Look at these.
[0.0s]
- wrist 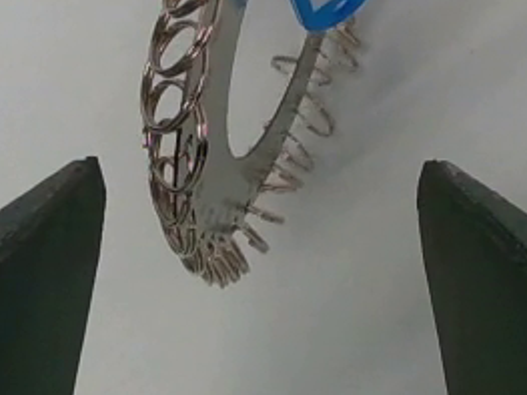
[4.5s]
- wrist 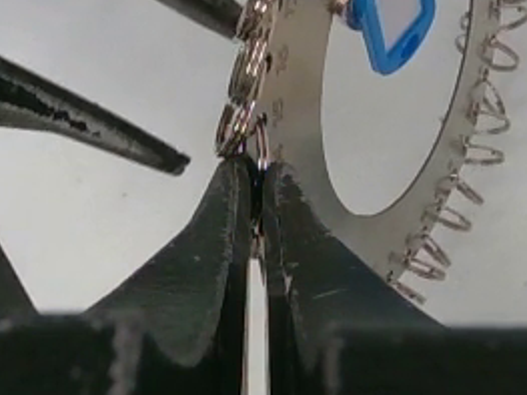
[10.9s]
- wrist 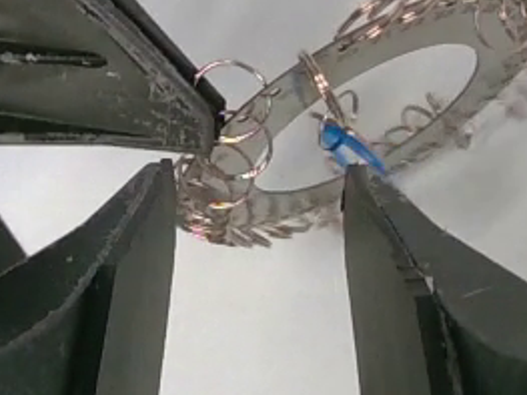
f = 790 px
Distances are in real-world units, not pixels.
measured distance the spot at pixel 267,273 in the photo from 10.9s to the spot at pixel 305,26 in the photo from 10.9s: 11.8 centimeters.
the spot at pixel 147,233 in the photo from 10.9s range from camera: 11.3 centimeters.
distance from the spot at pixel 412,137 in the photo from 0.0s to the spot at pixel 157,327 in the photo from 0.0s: 11.0 centimeters.
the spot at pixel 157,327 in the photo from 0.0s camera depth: 27.8 centimeters.
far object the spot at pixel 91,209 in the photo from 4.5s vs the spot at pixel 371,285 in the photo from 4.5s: The spot at pixel 91,209 in the photo from 4.5s.
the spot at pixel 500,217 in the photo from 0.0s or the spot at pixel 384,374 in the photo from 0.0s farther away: The spot at pixel 384,374 in the photo from 0.0s.
